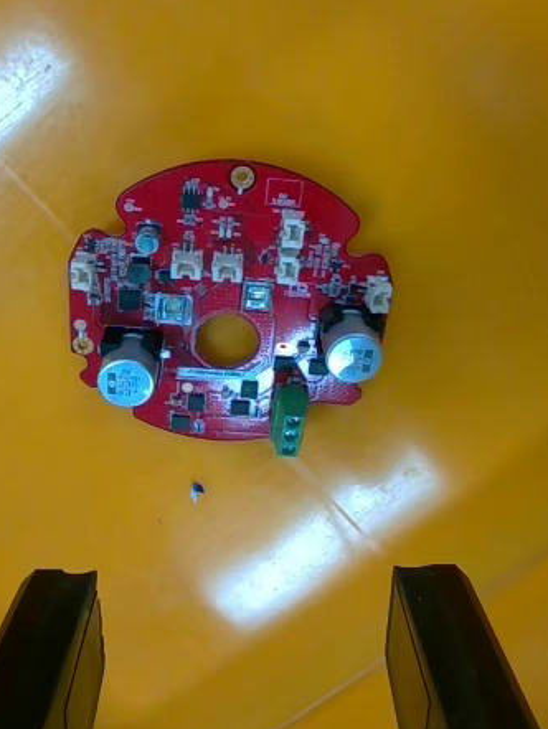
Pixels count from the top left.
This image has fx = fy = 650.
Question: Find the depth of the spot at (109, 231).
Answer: It's about 18.3 cm away.

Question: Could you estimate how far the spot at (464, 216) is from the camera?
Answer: Looks like 18.7 cm.

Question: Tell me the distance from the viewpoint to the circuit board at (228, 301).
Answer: The camera is 18.3 cm from the circuit board at (228, 301).

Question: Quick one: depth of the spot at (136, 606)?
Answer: I'd say 23.9 cm.

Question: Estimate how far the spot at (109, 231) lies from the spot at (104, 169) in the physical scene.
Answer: Roughly 1.8 cm in a straight line.

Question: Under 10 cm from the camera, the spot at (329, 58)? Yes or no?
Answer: no

